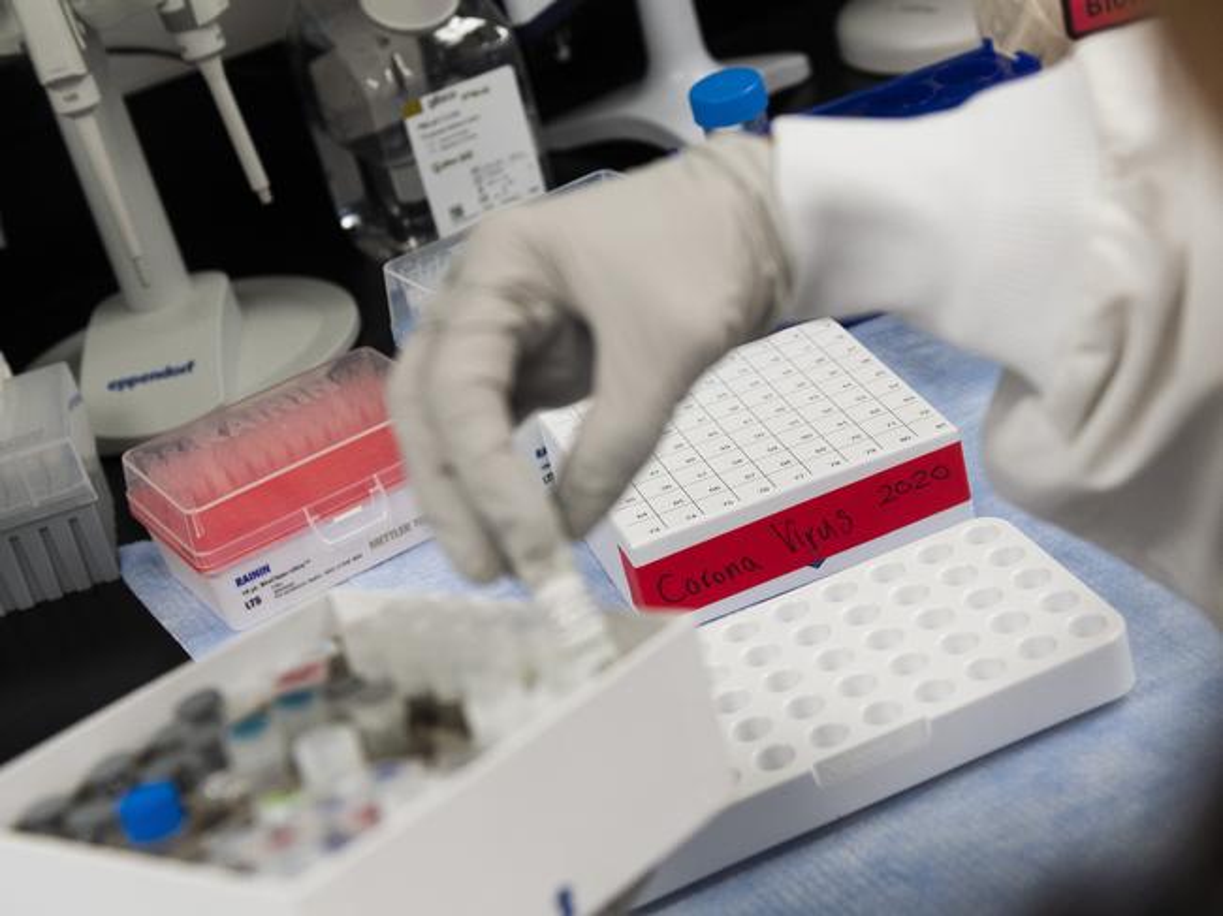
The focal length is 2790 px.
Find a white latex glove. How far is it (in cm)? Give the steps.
Position in the image: (582, 339)
Edge pixels: (428, 516), (762, 140)
Size in pixels = sqrt((762 - 428)**2 + (516 - 140)**2) = 503 px
True size ~ 15.7 cm
Depth = focal length * true size / size in pixels = 2790 * 15.7 / 503 = 87.1 cm
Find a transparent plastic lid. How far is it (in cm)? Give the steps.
Position in the image: (270, 465)
Edge pixels: (142, 521), (386, 416)
Size in pixels = sqrt((386 - 142)**2 + (521 - 416)**2) = 266 px
True size ~ 11.0 cm
Depth = focal length * true size / size in pixels = 2790 * 11.0 / 266 = 115.4 cm
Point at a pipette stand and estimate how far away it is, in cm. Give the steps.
Position in the image: (179, 309)
Edge pixels: (89, 34), (236, 399)
Size in pixels = sqrt((236 - 89)**2 + (399 - 34)**2) = 393 px
True size ~ 18.5 cm
Depth = focal length * true size / size in pixels = 2790 * 18.5 / 393 = 131.3 cm
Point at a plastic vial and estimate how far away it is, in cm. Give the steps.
Position in the image: (574, 632)
Edge pixels: (563, 574), (582, 681)
Size in pixels = sqrt((582 - 563)**2 + (681 - 574)**2) = 109 px
True size ~ 3.2 cm
Depth = focal length * true size / size in pixels = 2790 * 3.2 / 109 = 81.9 cm
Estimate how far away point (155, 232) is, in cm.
131.6
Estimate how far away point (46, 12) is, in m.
1.192
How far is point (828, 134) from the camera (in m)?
0.900
